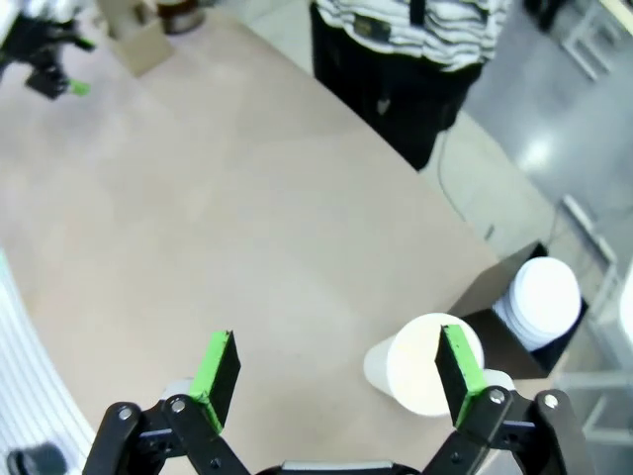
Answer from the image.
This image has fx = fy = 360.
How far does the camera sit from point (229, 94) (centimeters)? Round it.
Approx. 55 centimeters.

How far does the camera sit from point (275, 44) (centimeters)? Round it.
Approx. 187 centimeters.

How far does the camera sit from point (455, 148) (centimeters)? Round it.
Approx. 164 centimeters.

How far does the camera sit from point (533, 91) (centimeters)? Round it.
Approx. 185 centimeters.

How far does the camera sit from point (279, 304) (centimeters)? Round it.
Approx. 45 centimeters.

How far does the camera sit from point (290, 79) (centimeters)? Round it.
Approx. 56 centimeters.

